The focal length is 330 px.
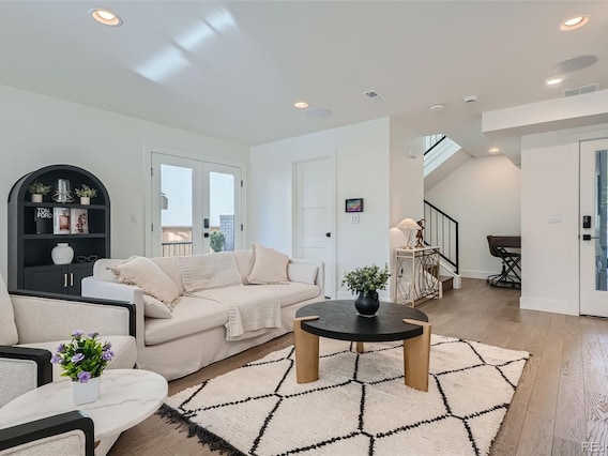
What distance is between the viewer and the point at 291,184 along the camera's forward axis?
537cm

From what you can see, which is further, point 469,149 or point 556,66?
point 469,149

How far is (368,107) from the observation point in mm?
3966

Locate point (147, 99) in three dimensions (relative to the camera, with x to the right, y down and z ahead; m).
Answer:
(-1.75, -1.44, 3.71)

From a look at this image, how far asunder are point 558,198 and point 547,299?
1269 millimetres

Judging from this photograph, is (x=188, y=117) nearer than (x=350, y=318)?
No

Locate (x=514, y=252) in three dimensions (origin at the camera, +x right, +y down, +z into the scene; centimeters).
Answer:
(405, 46, 630)

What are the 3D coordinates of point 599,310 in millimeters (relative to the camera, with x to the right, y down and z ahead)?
(3436, 963, 3782)

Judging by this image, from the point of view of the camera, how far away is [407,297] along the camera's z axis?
4606mm

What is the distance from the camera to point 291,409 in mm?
1872

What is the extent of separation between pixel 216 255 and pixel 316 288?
1.11m

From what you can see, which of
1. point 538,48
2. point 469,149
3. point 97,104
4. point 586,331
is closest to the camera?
point 538,48

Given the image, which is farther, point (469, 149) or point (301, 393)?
point (469, 149)

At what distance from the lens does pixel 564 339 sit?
3.05 meters

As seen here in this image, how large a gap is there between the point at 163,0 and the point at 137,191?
2.86 metres

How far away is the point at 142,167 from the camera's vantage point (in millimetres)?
4495

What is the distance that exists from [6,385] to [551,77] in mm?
4461

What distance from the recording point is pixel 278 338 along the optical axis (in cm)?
313

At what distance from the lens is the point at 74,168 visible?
3543 millimetres

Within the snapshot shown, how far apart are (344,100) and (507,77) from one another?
5.27ft

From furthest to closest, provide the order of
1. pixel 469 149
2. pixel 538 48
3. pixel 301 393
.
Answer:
pixel 469 149
pixel 538 48
pixel 301 393

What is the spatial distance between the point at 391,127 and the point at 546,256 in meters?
2.56

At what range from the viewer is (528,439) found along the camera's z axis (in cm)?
163
